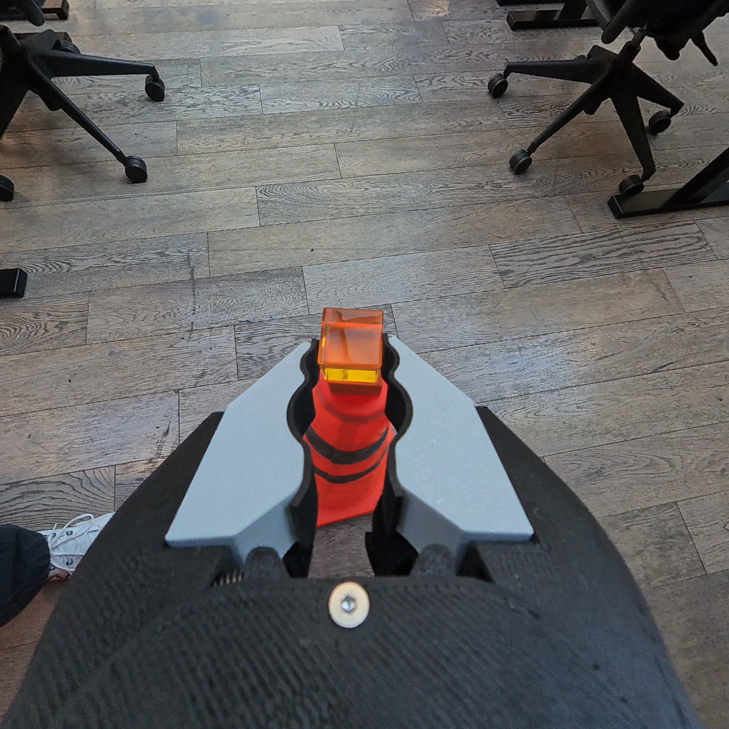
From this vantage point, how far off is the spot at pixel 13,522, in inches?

28.7 inches.

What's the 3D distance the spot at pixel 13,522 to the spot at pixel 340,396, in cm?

101.9 centimeters.

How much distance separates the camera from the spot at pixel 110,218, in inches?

40.3 inches.

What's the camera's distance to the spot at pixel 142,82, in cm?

123.4 centimeters.

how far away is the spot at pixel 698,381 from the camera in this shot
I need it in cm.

100.0 centimeters.

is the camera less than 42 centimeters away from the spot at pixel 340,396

Yes.

